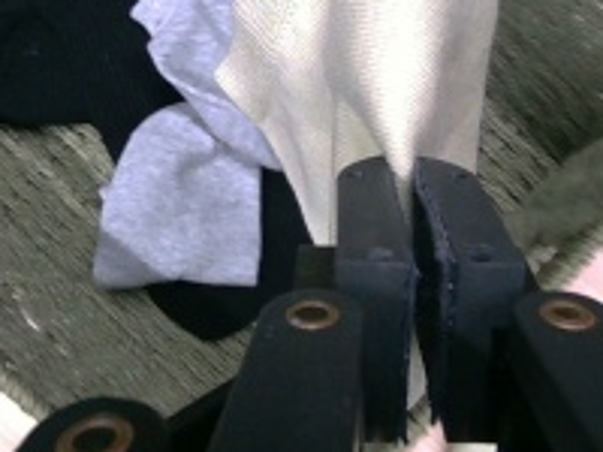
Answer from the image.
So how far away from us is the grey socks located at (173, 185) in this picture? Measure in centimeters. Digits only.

30

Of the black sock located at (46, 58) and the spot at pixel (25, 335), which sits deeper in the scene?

black sock located at (46, 58)

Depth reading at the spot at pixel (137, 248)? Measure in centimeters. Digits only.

31

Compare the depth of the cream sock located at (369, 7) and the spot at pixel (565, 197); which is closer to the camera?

cream sock located at (369, 7)

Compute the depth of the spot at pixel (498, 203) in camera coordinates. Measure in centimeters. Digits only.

33

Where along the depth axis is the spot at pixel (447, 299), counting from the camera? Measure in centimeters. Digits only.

8

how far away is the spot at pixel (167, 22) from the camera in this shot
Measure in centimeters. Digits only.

30

